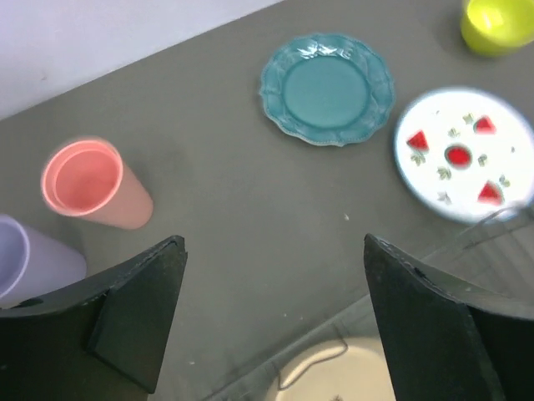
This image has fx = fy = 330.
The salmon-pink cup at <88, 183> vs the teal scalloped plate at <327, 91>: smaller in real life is the salmon-pink cup.
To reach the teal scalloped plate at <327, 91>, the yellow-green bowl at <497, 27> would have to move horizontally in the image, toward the left.
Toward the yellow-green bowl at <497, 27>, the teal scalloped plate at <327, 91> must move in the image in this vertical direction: up.
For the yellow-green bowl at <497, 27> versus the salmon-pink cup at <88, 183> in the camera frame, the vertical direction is up.
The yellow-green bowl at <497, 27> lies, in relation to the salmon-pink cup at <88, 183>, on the right side of it in the image.
